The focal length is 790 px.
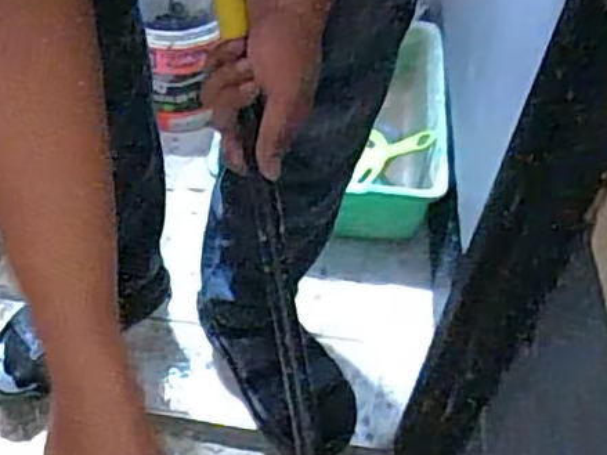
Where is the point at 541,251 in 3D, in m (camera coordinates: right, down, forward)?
(0.168, 0.019, 0.647)

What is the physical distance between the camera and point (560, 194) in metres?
0.616

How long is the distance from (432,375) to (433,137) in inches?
17.22

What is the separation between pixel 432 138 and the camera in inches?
47.16

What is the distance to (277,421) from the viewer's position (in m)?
0.961

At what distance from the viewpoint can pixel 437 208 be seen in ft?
3.919

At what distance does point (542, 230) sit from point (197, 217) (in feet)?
2.351

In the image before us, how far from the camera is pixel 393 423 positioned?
993mm

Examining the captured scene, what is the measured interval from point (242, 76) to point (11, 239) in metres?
0.239

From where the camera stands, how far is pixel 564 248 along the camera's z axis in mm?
626

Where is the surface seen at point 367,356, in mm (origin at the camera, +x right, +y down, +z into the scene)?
(81, 186, 1180)

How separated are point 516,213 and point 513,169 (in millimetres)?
34

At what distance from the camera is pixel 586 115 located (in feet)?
1.895

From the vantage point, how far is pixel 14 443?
94.8 centimetres

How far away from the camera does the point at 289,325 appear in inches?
24.31

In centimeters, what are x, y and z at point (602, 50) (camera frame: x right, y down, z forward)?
(17.5, -10.8, 55.0)
